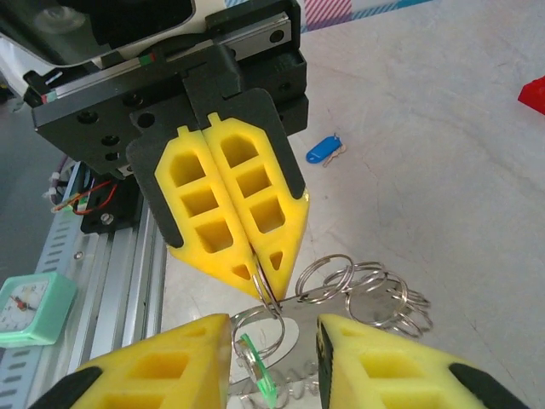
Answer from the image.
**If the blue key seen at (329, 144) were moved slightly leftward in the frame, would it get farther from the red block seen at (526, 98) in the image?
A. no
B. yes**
B. yes

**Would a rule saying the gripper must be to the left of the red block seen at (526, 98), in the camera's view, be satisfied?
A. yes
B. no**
A. yes

